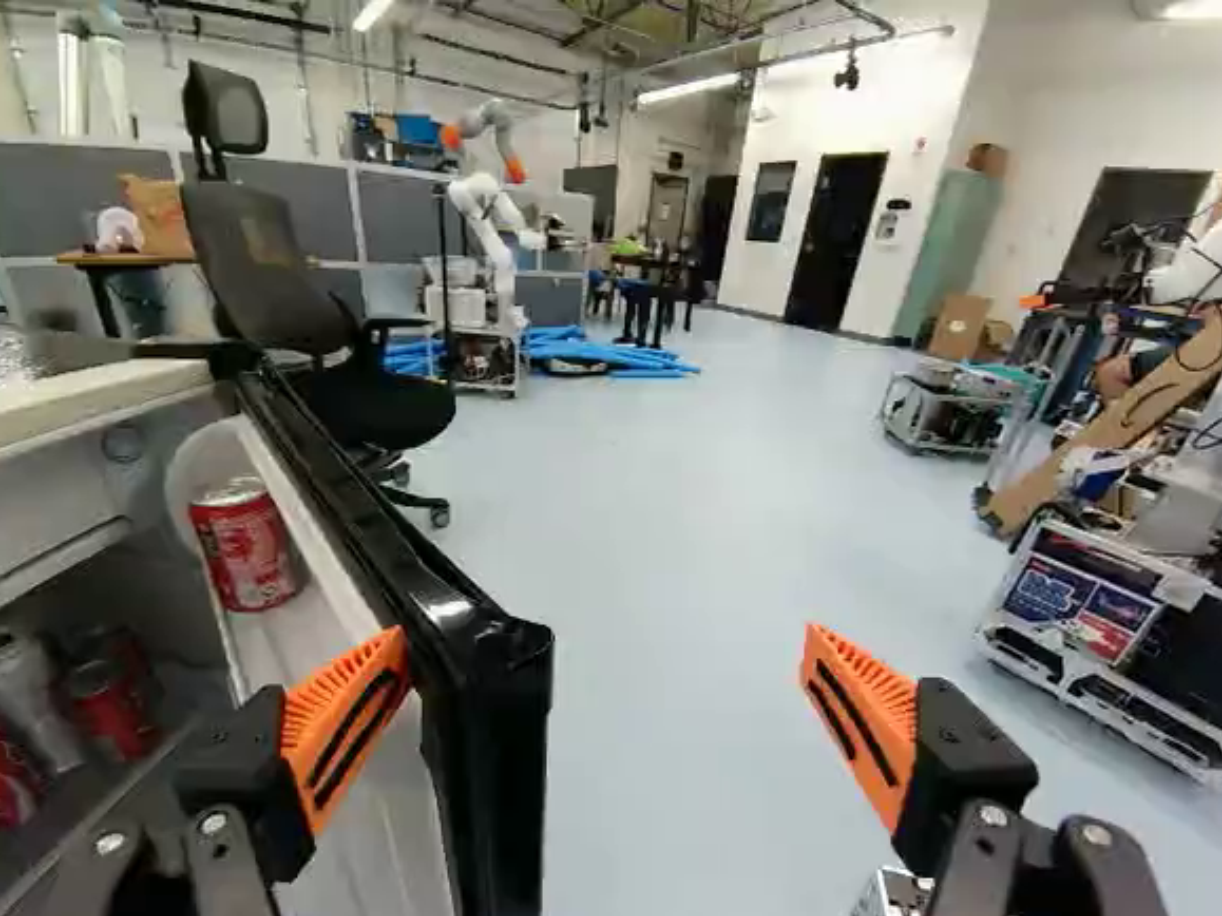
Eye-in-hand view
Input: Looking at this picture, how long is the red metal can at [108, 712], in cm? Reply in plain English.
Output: Physically, the red metal can at [108, 712] is about 10.9 cm in length.
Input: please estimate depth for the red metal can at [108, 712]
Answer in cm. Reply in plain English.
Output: The red metal can at [108, 712] is at a depth of 49.1 cm.
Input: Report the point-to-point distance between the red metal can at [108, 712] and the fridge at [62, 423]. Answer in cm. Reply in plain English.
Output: Between the red metal can at [108, 712] and the fridge at [62, 423], the distance is 32.3 cm.
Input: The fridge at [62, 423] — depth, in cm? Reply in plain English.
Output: In this image, the depth of the fridge at [62, 423] is roughly 33.5 cm.
